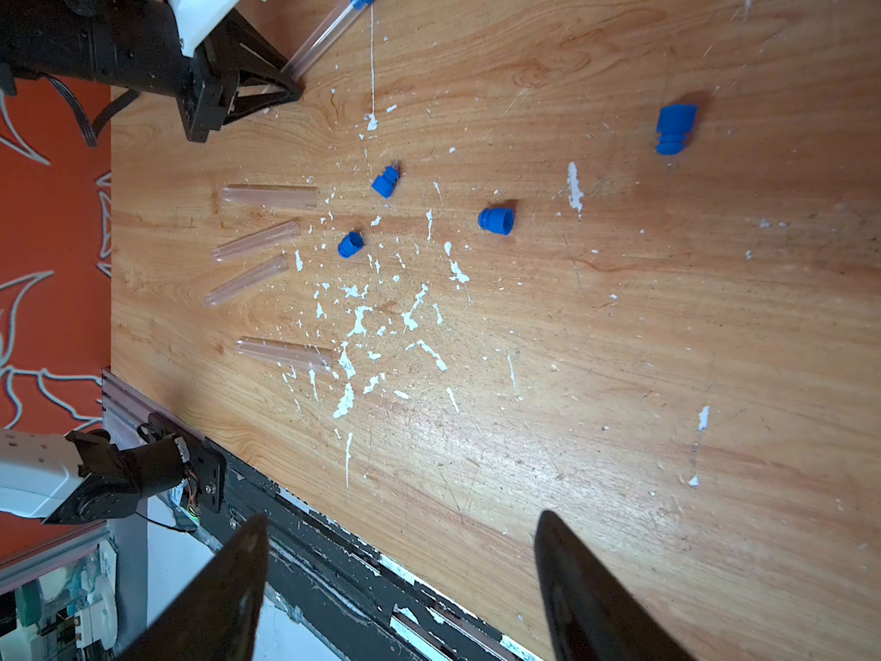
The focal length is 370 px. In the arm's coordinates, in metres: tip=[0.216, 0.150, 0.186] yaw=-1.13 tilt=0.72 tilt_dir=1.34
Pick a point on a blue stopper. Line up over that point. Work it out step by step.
Blue stopper: at (677, 115)
Where the gripper would land: (558, 398)
Error right in the image ~ 0.057 m
Error up in the image ~ 0.147 m
Image right, in the arm's axes = (cos(yaw), sin(yaw)) = (cos(-1.13), sin(-1.13)) = (0.427, -0.904)
Image up, in the arm's axes = (-sin(yaw), cos(yaw)) = (0.904, 0.427)
Move = error right * image right + error up * image up = 0.057 * (0.427, -0.904) + 0.147 * (0.904, 0.427) = (0.157, 0.011) m
New position = tip + move = (0.216, 0.150) + (0.157, 0.011) = (0.373, 0.161) m
Distance to move = sqrt(0.157**2 + 0.011**2) = 0.157 m
Lined up to begin with (within 0.02 m)? 0.157 >= 0.02, so no
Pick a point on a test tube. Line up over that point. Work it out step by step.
Test tube: at (281, 232)
Where the gripper would land: (558, 398)
Error right in the image ~ -0.266 m
Error up in the image ~ 0.123 m
Image right, in the arm's axes = (cos(yaw), sin(yaw)) = (cos(-1.13), sin(-1.13)) = (0.427, -0.904)
Image up, in the arm's axes = (-sin(yaw), cos(yaw)) = (0.904, 0.427)
Move = error right * image right + error up * image up = -0.266 * (0.427, -0.904) + 0.123 * (0.904, 0.427) = (-0.002, 0.293) m
New position = tip + move = (0.216, 0.150) + (-0.002, 0.293) = (0.214, 0.443) m
Distance to move = sqrt((-0.002)**2 + 0.293**2) = 0.293 m
Lined up to begin with (within 0.02 m)? 0.293 >= 0.02, so no
